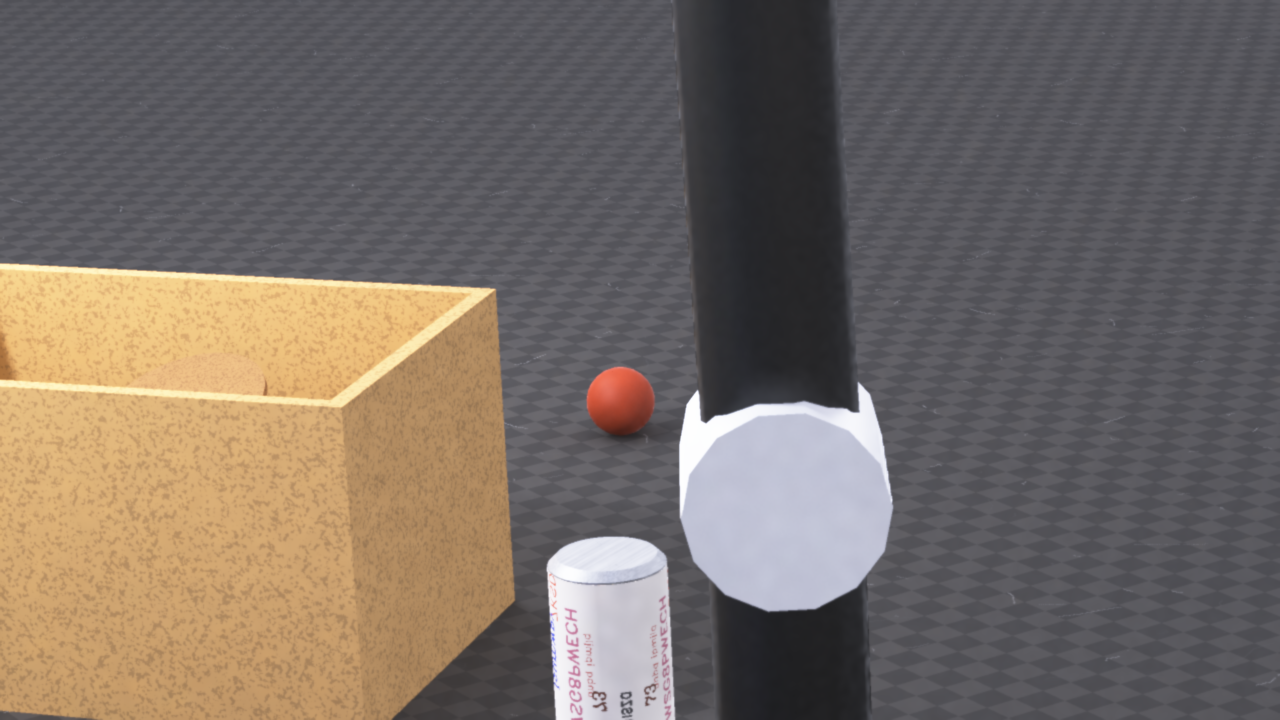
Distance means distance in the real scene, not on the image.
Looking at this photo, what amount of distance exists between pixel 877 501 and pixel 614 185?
51.77 inches

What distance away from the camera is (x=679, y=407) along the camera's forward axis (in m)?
2.486

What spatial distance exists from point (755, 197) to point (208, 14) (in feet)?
6.587

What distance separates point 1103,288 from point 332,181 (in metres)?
0.642

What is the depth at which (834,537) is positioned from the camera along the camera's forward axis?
1700mm

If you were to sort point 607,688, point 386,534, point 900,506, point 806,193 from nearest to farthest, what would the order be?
point 806,193, point 607,688, point 386,534, point 900,506

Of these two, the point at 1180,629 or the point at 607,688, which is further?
the point at 1180,629

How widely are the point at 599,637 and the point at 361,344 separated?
1.225 feet

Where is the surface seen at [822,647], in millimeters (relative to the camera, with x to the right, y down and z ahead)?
(76, 120, 1732)

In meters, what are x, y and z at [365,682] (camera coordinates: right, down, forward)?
(-0.132, 0.155, 1.998)

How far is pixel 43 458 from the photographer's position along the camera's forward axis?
6.616ft

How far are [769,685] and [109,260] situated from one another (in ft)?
4.008

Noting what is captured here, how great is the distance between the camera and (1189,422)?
241.1cm

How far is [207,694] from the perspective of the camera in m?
2.025

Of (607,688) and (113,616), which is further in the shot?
(113,616)

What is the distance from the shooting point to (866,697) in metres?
1.760

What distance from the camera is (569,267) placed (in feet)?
9.158

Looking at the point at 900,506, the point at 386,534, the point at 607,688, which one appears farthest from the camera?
the point at 900,506

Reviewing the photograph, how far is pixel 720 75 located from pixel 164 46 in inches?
74.86

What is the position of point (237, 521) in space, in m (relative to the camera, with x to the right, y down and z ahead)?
(-0.192, 0.077, 1.991)

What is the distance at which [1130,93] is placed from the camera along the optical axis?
3.182 meters

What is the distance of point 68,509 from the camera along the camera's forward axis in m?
2.020

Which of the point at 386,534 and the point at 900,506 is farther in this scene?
the point at 900,506
